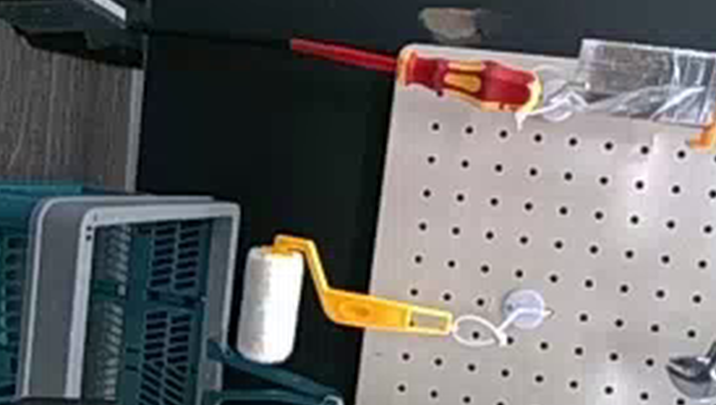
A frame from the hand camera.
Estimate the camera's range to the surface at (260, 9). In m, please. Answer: 0.551
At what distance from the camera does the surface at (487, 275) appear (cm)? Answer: 47.4
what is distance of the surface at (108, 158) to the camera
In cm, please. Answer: 54.2
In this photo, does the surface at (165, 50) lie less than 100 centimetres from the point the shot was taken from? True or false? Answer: True
